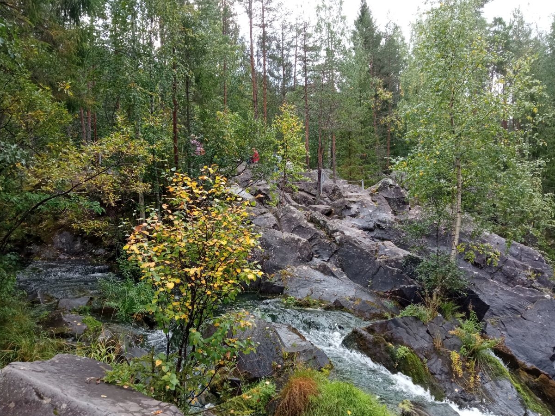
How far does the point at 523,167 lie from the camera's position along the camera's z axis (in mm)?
10140

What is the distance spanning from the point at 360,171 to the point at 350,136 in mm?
3376

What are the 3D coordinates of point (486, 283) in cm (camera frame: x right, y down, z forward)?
(816, 294, 1259)

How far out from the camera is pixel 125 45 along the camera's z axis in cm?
1290

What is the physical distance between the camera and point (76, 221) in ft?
35.2

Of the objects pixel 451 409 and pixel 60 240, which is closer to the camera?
pixel 451 409

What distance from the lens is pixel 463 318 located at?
10157 millimetres

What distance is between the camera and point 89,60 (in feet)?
38.6

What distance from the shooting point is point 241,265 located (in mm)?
4026

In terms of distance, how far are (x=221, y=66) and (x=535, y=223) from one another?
1939cm

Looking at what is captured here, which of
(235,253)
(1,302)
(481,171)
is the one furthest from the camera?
(481,171)

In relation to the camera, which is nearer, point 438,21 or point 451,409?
point 451,409

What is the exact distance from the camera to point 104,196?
10.2 metres

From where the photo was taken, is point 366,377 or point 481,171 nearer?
point 366,377

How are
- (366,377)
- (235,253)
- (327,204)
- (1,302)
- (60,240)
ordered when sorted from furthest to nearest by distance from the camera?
(327,204) > (60,240) > (366,377) > (1,302) > (235,253)

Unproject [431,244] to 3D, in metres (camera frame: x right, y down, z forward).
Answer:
(7.40, 1.75, 15.47)

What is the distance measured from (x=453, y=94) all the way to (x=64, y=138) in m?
11.8

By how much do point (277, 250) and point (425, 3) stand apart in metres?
10.9

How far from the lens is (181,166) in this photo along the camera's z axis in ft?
47.3

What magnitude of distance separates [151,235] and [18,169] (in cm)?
481

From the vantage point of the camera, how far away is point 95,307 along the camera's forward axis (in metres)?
8.63

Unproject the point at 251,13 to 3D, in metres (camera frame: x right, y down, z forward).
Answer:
(-1.95, -14.68, 23.83)

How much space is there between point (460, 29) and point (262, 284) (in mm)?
10933
